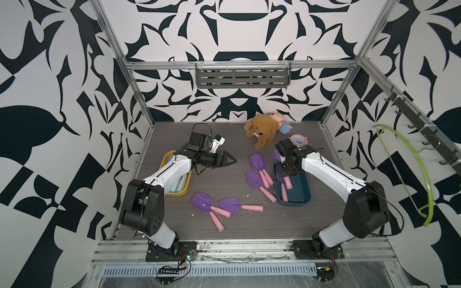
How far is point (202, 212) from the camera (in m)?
0.861
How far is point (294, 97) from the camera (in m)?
1.144
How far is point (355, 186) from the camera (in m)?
0.477
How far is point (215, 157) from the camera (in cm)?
76.2
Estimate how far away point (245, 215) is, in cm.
85.8
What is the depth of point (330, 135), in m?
1.223
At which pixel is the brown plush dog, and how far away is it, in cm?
(263, 127), 97.0 cm
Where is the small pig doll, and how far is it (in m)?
(285, 127), 1.119 m
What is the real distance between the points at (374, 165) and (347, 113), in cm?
33.8
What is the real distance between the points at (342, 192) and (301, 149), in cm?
19.2
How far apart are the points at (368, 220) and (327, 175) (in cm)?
13.7
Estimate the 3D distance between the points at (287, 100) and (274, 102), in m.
0.084
